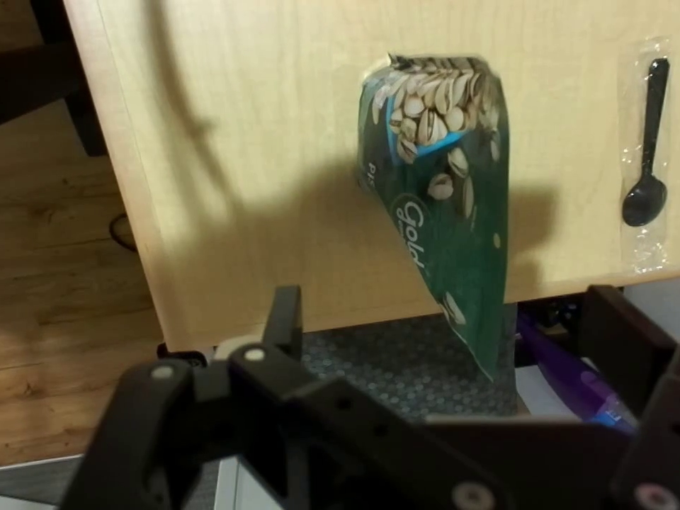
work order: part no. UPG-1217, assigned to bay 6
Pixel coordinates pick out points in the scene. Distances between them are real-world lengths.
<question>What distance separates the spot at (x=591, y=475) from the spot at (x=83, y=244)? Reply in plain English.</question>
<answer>The 3D distance between the spot at (x=591, y=475) and the spot at (x=83, y=244) comes to 1.30m.</answer>
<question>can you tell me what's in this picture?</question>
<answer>a green bag with pistachios printed on it sits over the edge of a light wooden table, with a wrapped black spoon to the right and dark gripper parts in the foreground.</answer>
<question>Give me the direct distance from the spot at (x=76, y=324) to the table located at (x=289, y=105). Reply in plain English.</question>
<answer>The segment joining the spot at (x=76, y=324) and the table located at (x=289, y=105) has a length of 1.16m.</answer>
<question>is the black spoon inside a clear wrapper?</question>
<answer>yes, it is</answer>
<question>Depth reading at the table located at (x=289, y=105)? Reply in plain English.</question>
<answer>The distance from the camera to the table located at (x=289, y=105) is 0.38m.</answer>
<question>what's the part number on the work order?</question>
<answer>the part number is UPG-1217.</answer>
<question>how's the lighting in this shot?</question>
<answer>it's a bit dim and uneven, with soft shadows falling across the tabletop.</answer>
